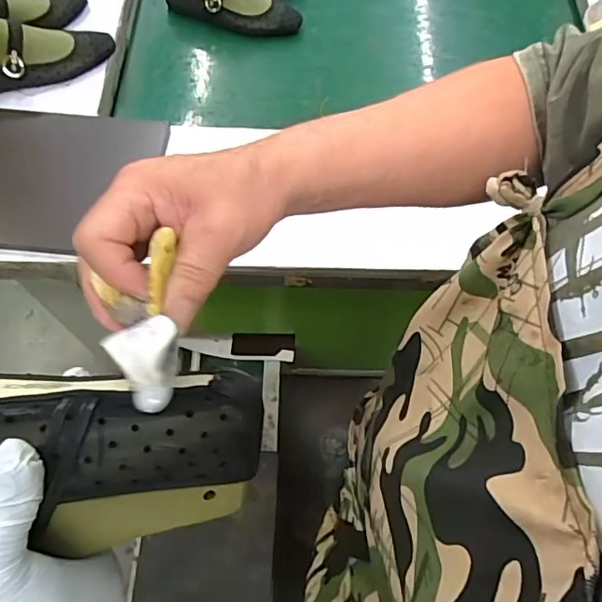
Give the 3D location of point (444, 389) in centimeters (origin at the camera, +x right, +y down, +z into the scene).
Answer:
(8.2, 5.1, 30.5)

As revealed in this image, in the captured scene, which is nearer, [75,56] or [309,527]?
[75,56]

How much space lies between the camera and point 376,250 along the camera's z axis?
72.2 cm

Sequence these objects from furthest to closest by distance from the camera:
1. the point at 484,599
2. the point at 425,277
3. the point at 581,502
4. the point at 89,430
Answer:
the point at 425,277 → the point at 89,430 → the point at 484,599 → the point at 581,502

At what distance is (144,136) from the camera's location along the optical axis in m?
0.837

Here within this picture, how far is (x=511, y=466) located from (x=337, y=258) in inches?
20.92

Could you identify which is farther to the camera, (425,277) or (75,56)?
(75,56)

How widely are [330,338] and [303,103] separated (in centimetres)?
51.3

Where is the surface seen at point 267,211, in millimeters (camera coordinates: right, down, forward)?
(-18, -50, 294)

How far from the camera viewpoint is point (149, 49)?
0.965 meters

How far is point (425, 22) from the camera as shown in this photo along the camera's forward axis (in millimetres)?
994

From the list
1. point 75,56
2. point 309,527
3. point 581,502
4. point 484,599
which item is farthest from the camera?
point 309,527

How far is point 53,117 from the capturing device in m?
0.821

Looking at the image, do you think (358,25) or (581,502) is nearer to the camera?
(581,502)

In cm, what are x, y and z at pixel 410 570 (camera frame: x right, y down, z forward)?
(5.1, 12.7, 25.2)

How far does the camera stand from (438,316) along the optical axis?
0.328 metres

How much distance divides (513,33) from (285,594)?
1.277 metres

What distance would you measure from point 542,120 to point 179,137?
1.997 ft

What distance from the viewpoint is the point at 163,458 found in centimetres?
28.3

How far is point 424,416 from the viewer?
0.304 m

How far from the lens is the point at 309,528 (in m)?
1.351

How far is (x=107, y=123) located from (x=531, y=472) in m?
0.814

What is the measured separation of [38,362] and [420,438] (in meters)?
1.515
